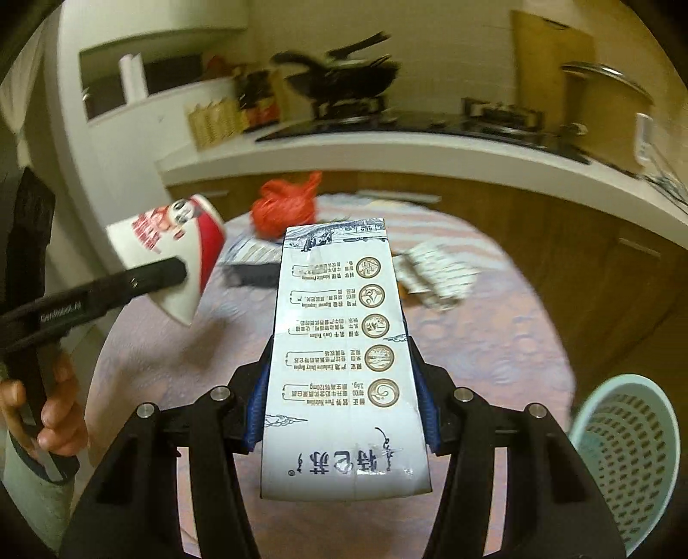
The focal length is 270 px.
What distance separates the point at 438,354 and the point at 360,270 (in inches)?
5.58

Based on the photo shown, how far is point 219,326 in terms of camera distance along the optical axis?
0.272m

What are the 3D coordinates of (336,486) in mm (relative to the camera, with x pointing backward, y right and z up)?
(-62, -2, -63)

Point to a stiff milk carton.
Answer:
(340, 344)

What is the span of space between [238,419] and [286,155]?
18.49 inches

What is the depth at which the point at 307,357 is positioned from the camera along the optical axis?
0.095 m

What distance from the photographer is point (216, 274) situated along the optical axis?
342 mm

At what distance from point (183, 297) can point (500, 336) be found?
0.268 m

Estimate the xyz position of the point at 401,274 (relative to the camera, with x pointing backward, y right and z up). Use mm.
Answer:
(-261, 58, 6)

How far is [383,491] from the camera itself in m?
0.060

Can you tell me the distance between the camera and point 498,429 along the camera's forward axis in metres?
0.062

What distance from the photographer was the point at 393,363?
9.0 centimetres

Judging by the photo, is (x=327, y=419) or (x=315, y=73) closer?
(x=327, y=419)

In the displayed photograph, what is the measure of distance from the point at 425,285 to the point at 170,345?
292 millimetres

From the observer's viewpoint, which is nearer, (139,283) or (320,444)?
(320,444)

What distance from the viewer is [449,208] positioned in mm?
406

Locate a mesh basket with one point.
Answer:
[628,465]

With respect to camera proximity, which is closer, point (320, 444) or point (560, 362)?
point (320, 444)

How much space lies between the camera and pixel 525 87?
50.4 centimetres
